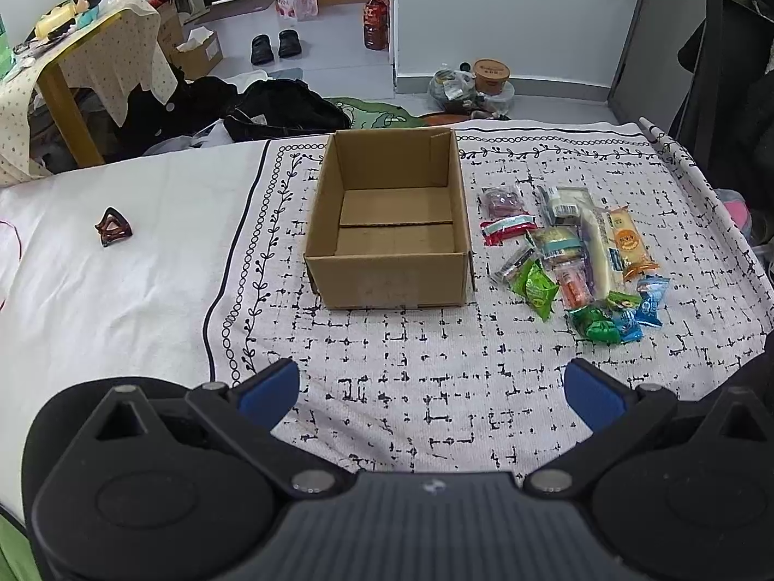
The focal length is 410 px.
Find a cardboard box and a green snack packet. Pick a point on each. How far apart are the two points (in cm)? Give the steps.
Cardboard box: pixel (389, 229), depth ≈ 49.4 cm
Green snack packet: pixel (541, 288), depth ≈ 41.9 cm
Difference in the image plane ≈ 18.1 cm
Depth difference = 49.4 − 41.9 = 7.5 cm
Total distance = √(difference in the image plane² + depth difference²) = √(18.1² + 7.5²) = 19.6 cm
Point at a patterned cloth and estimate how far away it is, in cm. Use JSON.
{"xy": [123, 57], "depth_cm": 78.4}
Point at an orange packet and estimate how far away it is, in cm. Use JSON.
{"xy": [629, 242], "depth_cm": 46.2}
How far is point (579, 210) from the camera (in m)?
0.47
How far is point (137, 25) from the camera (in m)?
0.66
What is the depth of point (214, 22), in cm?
210.2
